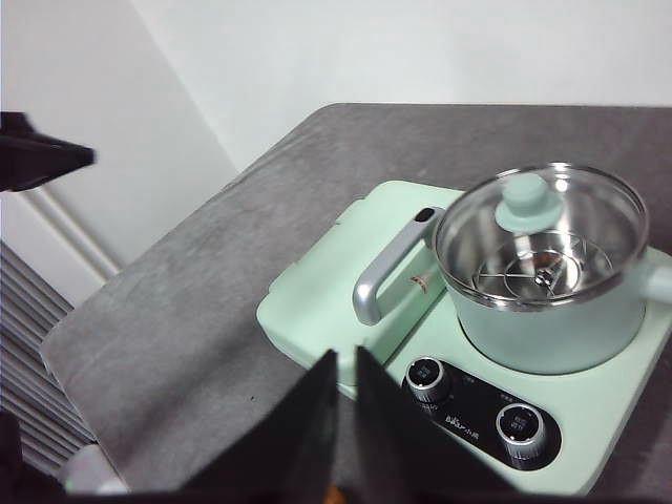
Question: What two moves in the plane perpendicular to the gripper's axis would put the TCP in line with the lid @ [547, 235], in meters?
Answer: It's 0.153 m to the right and 0.048 m down.

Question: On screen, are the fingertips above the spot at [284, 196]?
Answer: No.

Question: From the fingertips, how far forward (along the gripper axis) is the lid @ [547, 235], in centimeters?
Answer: 23.5 cm or so.

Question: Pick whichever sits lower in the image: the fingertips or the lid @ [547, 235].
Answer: The fingertips are lower in the image.

